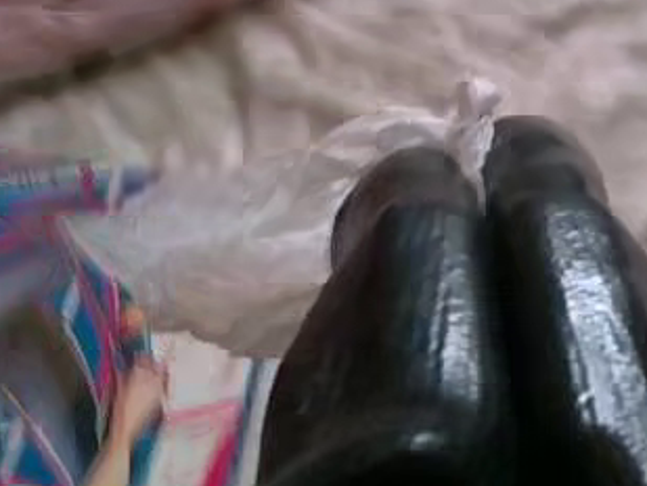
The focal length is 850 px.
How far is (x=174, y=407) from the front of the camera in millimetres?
295

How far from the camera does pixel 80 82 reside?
39.2 cm

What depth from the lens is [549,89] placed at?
1.268 feet

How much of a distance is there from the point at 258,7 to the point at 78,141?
0.115 metres

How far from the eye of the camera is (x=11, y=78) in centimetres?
37.9

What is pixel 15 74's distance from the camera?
37.9 centimetres

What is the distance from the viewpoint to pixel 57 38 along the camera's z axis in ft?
1.255

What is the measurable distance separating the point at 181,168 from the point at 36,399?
11.1cm

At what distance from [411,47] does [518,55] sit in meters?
0.053

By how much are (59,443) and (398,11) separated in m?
0.255

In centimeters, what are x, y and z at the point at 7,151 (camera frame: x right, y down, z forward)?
(-12.7, -3.8, 35.8)

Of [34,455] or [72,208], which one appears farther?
[72,208]

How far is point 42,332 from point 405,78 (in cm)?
19.2

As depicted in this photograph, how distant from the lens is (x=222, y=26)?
1.361 feet

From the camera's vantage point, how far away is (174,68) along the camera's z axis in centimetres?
39.9

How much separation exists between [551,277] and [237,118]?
12.94 inches

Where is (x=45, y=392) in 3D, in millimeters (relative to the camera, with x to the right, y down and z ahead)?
(-91, 49, 298)

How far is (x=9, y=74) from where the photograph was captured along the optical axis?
378mm

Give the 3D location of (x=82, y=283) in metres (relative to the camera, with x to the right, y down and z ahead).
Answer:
(-0.086, 0.014, 0.322)
